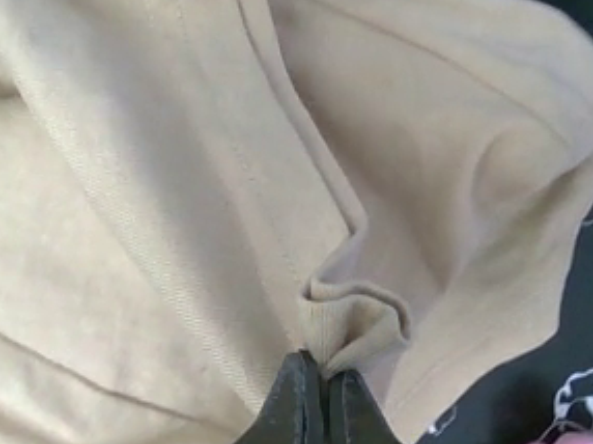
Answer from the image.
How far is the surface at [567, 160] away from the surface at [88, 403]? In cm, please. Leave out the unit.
17.4
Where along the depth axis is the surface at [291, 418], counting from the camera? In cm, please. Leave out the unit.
11.0
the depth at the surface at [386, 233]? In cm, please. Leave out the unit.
23.5
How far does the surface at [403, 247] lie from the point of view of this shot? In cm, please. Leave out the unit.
23.8
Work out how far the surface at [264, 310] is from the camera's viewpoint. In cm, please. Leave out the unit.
17.8
